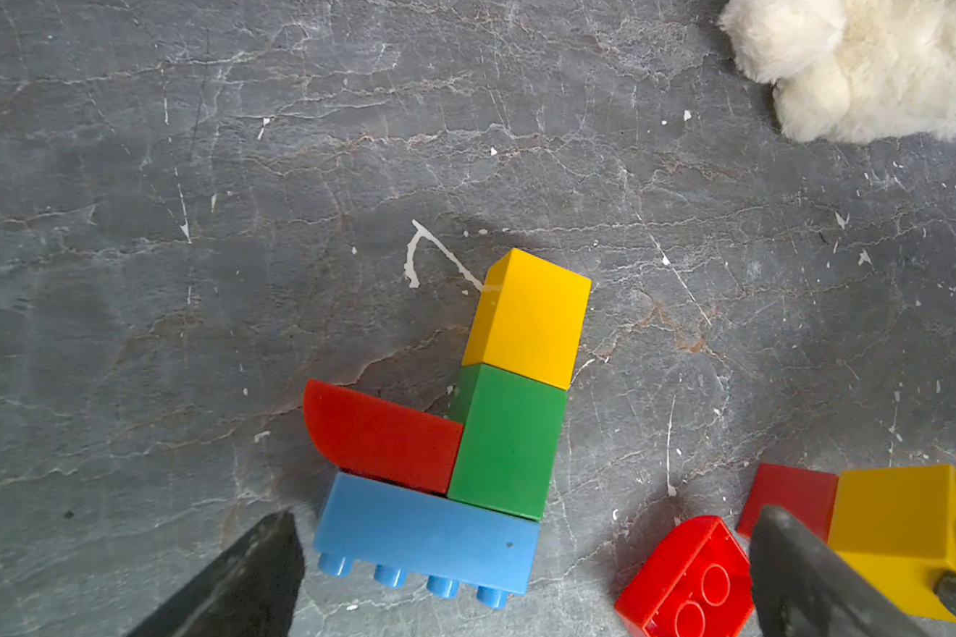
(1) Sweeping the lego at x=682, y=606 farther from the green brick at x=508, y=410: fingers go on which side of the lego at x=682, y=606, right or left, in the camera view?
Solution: Left
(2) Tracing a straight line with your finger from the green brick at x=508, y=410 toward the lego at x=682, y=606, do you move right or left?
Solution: Right
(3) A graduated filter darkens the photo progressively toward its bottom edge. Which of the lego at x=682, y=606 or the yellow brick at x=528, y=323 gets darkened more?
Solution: The lego
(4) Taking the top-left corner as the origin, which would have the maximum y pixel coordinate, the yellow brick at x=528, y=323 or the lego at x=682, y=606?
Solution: The lego
